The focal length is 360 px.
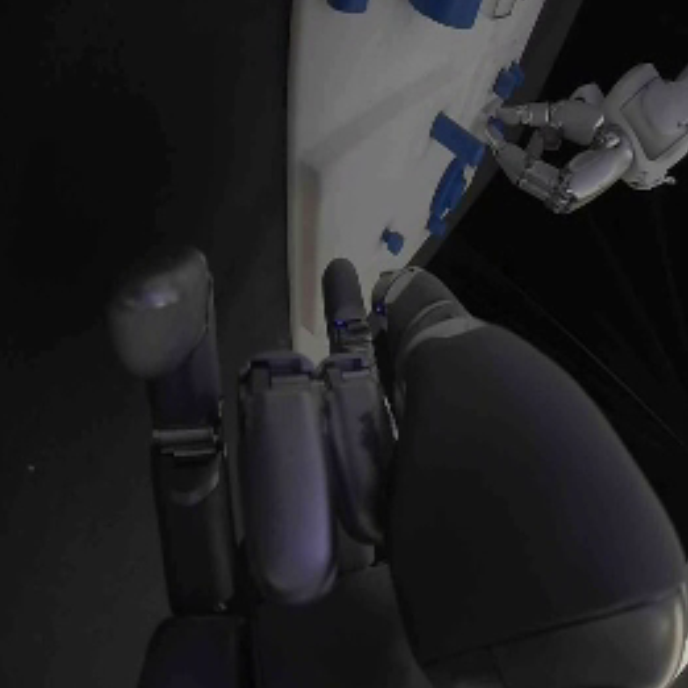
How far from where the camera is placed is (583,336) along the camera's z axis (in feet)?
2.645

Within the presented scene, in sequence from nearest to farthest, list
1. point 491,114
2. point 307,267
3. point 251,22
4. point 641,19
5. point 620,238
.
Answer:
point 251,22, point 307,267, point 491,114, point 641,19, point 620,238

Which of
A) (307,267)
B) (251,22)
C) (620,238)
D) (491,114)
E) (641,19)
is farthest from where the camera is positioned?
(620,238)

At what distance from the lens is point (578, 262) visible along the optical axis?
2.559ft

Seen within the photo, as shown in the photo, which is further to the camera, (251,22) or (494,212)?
(494,212)

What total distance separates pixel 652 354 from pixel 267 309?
41.04 inches

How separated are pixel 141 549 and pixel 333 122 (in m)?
0.174

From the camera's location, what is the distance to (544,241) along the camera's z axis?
31.68 inches

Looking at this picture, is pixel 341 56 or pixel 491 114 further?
pixel 491 114

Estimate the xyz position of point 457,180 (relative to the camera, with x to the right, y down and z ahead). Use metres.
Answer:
(0.114, -0.139, 0.347)

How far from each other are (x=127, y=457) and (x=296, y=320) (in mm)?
106

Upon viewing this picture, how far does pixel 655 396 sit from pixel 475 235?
652mm

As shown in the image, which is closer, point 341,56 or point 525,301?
point 341,56

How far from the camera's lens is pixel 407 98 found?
0.562 ft

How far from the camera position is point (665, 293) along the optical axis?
0.693 m

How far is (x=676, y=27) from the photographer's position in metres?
0.444

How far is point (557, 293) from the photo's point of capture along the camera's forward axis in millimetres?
816

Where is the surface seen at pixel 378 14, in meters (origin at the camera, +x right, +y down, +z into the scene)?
(0.007, -0.097, 0.110)

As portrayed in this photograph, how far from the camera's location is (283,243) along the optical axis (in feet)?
0.513

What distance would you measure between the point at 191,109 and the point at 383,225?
0.603ft

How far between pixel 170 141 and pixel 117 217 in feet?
0.063

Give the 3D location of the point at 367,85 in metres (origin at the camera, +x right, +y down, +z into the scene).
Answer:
(0.006, -0.085, 0.134)

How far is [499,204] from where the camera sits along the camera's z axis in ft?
2.707
